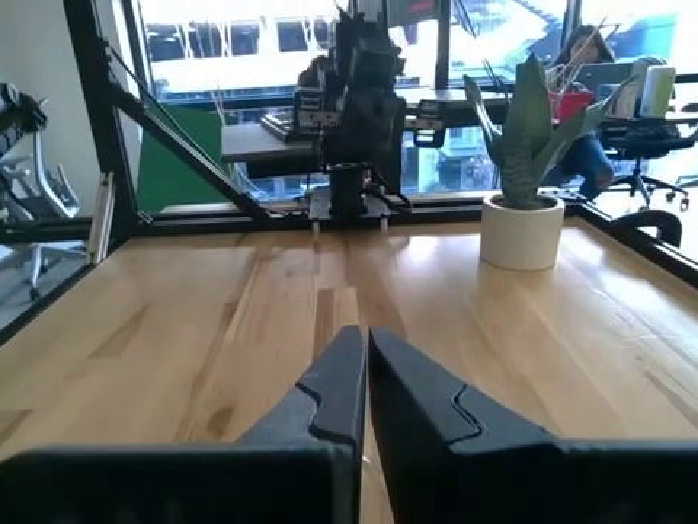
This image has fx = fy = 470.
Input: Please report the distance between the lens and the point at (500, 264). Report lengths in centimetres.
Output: The distance between the lens and the point at (500, 264) is 59.8 centimetres.
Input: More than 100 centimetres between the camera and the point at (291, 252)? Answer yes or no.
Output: no
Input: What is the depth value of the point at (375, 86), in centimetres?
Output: The camera sees the point at (375, 86) at a depth of 54.7 centimetres.
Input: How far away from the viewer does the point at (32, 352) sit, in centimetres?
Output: The point at (32, 352) is at a depth of 44.5 centimetres.
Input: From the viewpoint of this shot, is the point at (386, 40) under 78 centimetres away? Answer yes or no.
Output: yes
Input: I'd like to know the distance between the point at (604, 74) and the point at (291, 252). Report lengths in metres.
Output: The direct distance between the point at (604, 74) and the point at (291, 252) works out to 2.606 metres.
